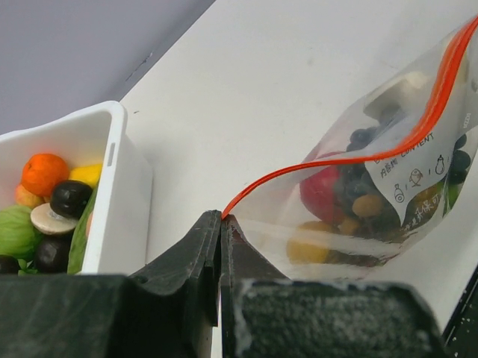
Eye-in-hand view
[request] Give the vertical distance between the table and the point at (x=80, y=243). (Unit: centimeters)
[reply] ~6.1 centimetres
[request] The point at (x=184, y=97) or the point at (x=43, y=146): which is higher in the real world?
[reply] the point at (x=43, y=146)
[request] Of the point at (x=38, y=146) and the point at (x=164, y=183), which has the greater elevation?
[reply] the point at (x=38, y=146)
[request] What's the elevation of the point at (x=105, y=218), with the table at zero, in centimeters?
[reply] ~14.5 centimetres
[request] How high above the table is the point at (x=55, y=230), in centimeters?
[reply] ~6.6 centimetres
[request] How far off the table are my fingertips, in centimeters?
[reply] ~29.0 centimetres
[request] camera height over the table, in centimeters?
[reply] ~41.8 centimetres
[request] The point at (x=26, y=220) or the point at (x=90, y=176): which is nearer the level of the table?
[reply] the point at (x=90, y=176)
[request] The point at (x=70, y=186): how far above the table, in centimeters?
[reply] ~8.3 centimetres
